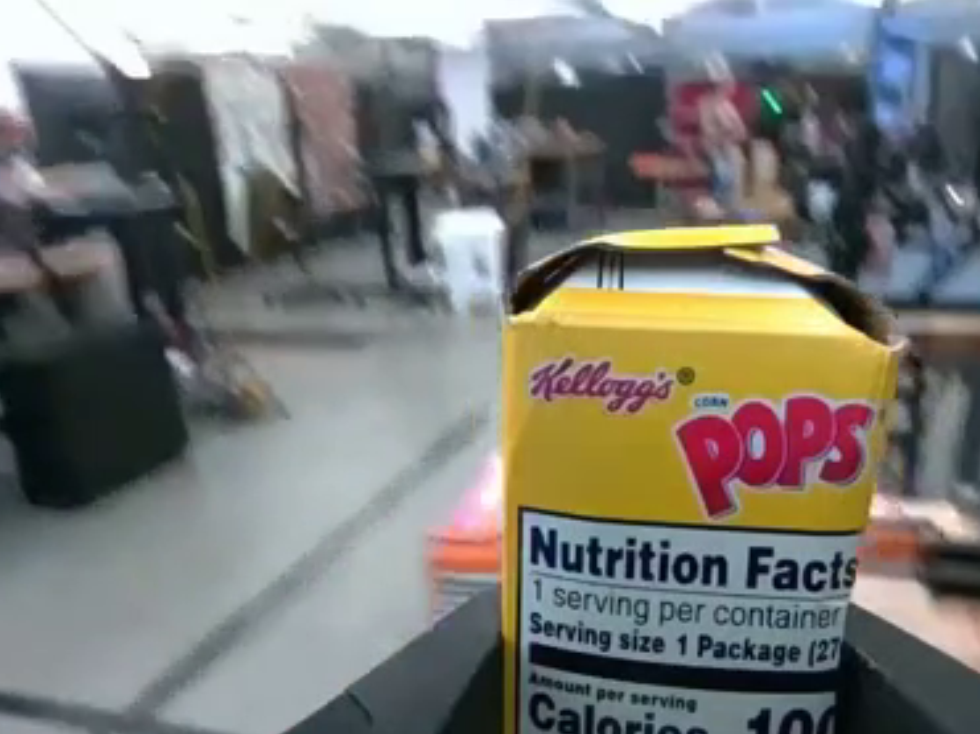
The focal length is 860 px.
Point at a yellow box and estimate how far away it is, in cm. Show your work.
Location: (701, 357)
Endpoints: (503, 586), (849, 589)
Span in the image = √((849 − 503)² + (589 − 586)²) = 346 px
True span ≈ 3.4 cm
Distance from the camera = focal length × true span ÷ span in the image = 860 × 3.4 ÷ 346 = 8.5 cm
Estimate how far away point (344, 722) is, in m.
0.070
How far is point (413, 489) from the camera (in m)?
3.144
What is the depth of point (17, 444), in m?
3.022
